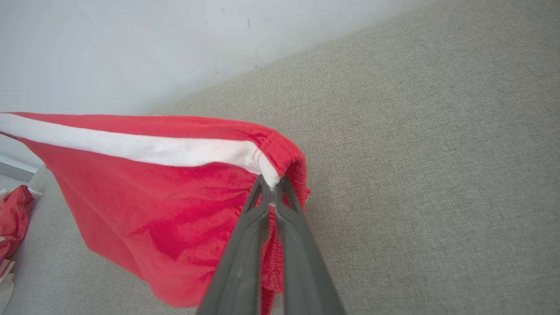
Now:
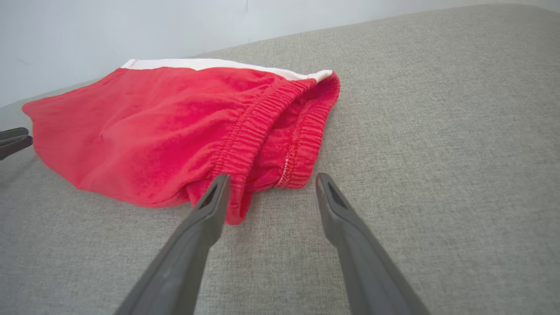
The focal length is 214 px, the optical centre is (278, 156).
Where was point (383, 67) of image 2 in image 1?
[392, 106]
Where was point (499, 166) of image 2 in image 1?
[507, 229]
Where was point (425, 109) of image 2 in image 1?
[436, 161]
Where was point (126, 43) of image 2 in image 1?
[144, 77]
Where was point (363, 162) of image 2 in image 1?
[375, 228]
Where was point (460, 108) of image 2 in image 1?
[472, 158]
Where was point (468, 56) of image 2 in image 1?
[486, 81]
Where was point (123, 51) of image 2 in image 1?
[143, 84]
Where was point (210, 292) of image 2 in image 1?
out of view
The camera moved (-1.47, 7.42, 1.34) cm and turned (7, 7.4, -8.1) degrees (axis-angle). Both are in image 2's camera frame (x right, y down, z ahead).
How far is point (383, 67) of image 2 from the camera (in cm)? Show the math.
In image 1: (392, 106)
Lens distortion: small
Without the rotation = (392, 106) rotated by (-7, -7.4, 8.1) degrees = (361, 148)
Parallax in y = 148 − 67 = 81 px
Pixels from centre = 148 − 156 = -8 px
Depth = (focal length × move down − pixels from centre × move ahead) ÷ parallax = (214 × 7.42 − (-8) × 1.34) ÷ 81 = (1587.88 − (-10.72)) ÷ 81 = 1598.6 ÷ 81 = 19.7 cm
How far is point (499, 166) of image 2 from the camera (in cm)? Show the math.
In image 1: (507, 229)
Lens distortion: too large to triangulate
Depth ≈ 12.2 cm
